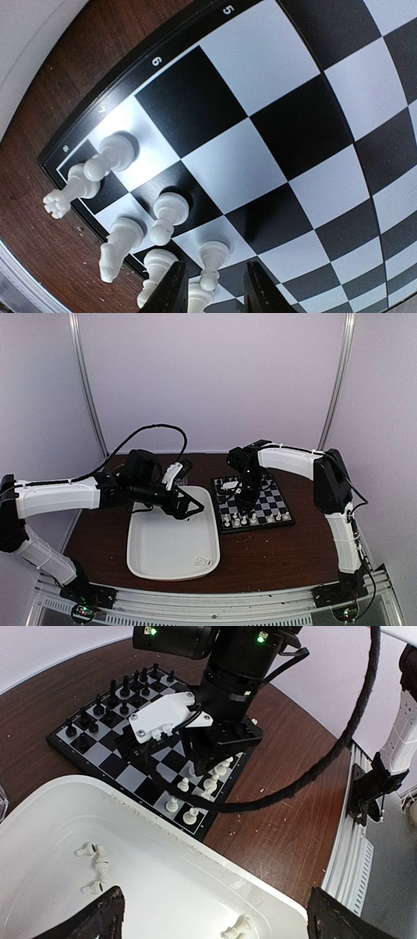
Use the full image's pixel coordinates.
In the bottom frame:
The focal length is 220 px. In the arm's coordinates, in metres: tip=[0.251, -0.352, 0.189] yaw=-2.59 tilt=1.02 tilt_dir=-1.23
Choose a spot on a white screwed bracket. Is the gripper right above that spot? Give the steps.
White screwed bracket: at (163, 717)
Where the gripper would land: (169, 906)
Offset right in the picture ≈ -0.042 m
Offset up in the picture ≈ 0.155 m
Picture right, in the arm's axes = (cos(yaw), sin(yaw)) = (cos(-2.59), sin(-2.59)) = (-0.852, -0.524)
Picture up, in the arm's axes = (-sin(yaw), cos(yaw)) = (0.524, -0.852)
Move = offset right · picture right + offset up · picture up = -0.042 · (-0.852, -0.524) + 0.155 · (0.524, -0.852) = (0.117, -0.110) m
Target = tip + move = (0.251, -0.352) + (0.117, -0.110) = (0.368, -0.462) m
Length of the move = √(0.117² + (-0.110)²) = 0.161 m
Lined up (within 0.02 m)? 0.161 ≥ 0.02, so no
